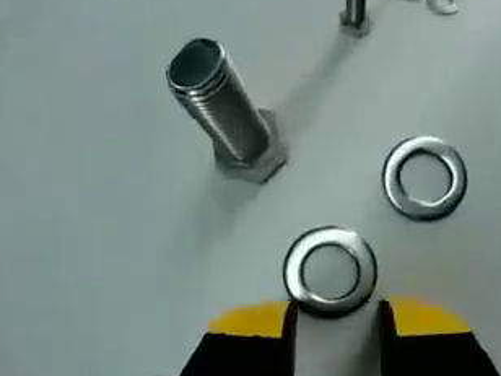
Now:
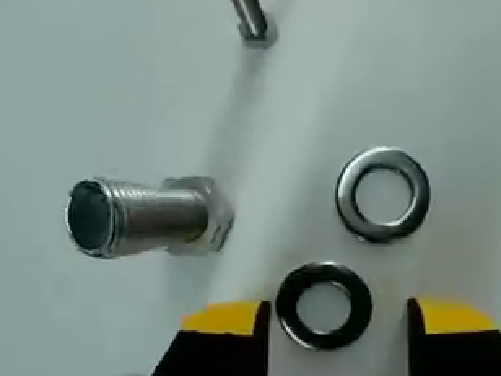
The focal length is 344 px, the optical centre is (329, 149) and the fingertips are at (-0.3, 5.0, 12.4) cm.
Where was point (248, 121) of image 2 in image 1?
[326, 87]
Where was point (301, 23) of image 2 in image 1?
[392, 29]
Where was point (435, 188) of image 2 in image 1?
[470, 185]
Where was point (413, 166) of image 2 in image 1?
[458, 162]
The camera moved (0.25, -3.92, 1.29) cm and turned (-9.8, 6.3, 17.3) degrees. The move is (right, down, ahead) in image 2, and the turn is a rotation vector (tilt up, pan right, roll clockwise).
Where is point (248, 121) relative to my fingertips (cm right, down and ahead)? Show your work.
Same point in image 1: (326, 87)
Lens distortion: small
Corrected for the turn = (326, 87) rotated by (9.8, -6.3, -17.3) degrees = (259, 33)
Disparity in y = 33 - 121 = -88 px
Pixels from centre = 33 - 149 = -116 px
Depth = (focal length · move down - pixels from centre · move ahead) / disparity = (344 · (-3.92) - (-116) · 1.29) / (-88) = (-1348.48 - (-149.64)) / (-88) = -1198.84 / (-88) = 13.6 cm
Right of the camera = (x - centre x) · depth / focal length = (248 - 329) · 13.6 / 344 = -3.2 cm
Down from the camera = (y - centre y) · depth / focal length = (121 - 149) · 13.6 / 344 = -1.1 cm
From the fingertips = (right, down, depth) - fingertips = (-3.2, -1.1, 13.6) - (-0.3, 5.0, 12.4) = (-2.9, -6.1, 1.2) cm
Between the fingers? no
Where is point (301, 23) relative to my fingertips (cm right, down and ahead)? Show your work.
Same point in image 1: (392, 29)
Lens distortion: small
Corrected for the turn = (392, 29) rotated by (9.8, -6.3, -17.3) degrees = (307, -49)
Disparity in y = -49 - 23 = -72 px
Pixels from centre = -49 - 149 = -198 px
Depth = (focal length · move down - pixels from centre · move ahead) / disparity = (344 · (-3.92) - (-198) · 1.29) / (-72) = (-1348.48 - (-255.42)) / (-72) = -1093.06 / (-72) = 15.2 cm
Right of the camera ≈ -1.3 cm
Down from the camera ≈ -5.9 cm
From the fingertips = (right, down, depth) - fingertips = (-1.3, -5.9, 15.2) - (-0.3, 5.0, 12.4) = (-1.0, -10.9, 2.8) cm
Between the fingers? no
